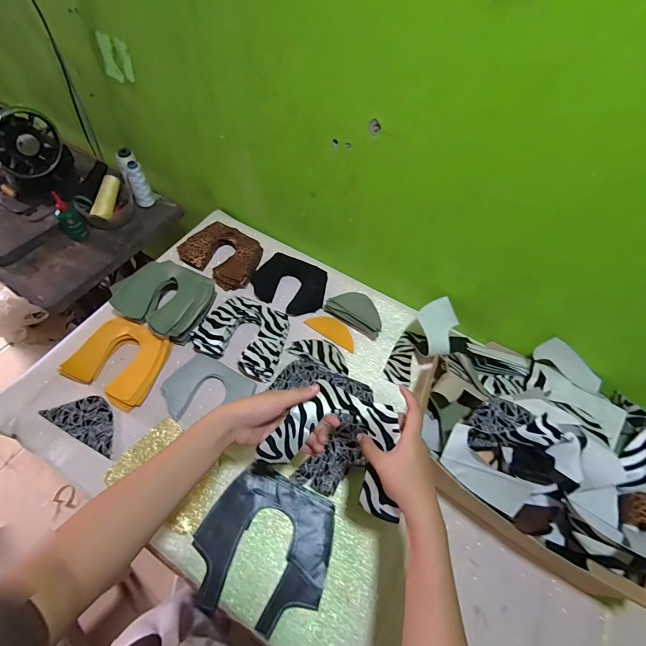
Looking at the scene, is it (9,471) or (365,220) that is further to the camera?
(9,471)

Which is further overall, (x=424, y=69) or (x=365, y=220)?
(x=365, y=220)

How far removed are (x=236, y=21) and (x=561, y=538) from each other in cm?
86.0

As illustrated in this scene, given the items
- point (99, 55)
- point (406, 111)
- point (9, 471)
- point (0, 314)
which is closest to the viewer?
point (406, 111)

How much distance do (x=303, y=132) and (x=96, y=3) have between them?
46.7 centimetres

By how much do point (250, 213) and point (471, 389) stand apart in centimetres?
60.4

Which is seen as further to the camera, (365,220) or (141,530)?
(365,220)

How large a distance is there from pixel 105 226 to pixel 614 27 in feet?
3.00

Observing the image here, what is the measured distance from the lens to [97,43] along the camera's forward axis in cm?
63.2

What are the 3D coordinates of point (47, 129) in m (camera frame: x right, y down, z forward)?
(-0.592, -0.417, 0.671)

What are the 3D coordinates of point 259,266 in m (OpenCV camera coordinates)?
(-0.145, -0.129, 0.752)

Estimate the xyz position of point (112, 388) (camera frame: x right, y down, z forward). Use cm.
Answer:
(-37.1, 11.2, 58.6)

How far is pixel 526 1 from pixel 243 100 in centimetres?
42.7

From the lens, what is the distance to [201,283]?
65.7 centimetres

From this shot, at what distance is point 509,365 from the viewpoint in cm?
65.7

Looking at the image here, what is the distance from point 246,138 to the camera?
63.5cm

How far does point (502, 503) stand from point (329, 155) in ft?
1.93

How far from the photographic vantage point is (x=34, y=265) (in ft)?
2.32

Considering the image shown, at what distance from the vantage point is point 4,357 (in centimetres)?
128.9

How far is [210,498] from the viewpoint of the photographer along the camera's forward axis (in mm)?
533

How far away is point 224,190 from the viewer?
780mm

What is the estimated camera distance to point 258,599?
0.48m

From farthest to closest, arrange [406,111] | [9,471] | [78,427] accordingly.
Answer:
[9,471], [78,427], [406,111]
